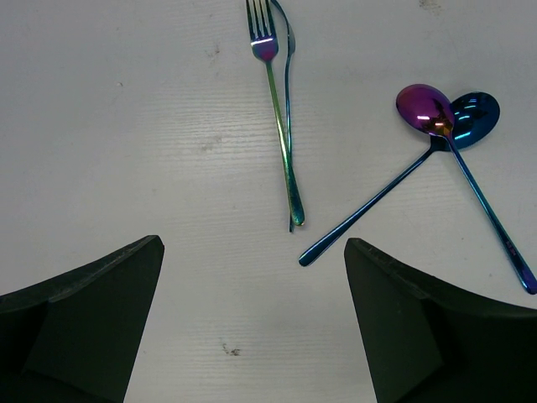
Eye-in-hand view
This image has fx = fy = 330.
Operator: Is the slim shiny blue metal fork at pixel (263, 37) within a 12cm straight-line reach from the fingertips of the gripper? Yes or no?
Robot: No
Operator: Moving the purple spoon at pixel (422, 105) toward the slim shiny blue metal fork at pixel (263, 37): is that a move to the left or to the right in this view?
Robot: Left
Operator: Is 9cm of forward travel too little to carry the fingertips to the point where they line up with the purple spoon at pixel (422, 105)? Yes or no?
Robot: Yes
Operator: Looking at the picture, is the slim shiny blue metal fork at pixel (263, 37) down or up from the purple spoon at pixel (422, 105)? Just say which.
Robot: Up
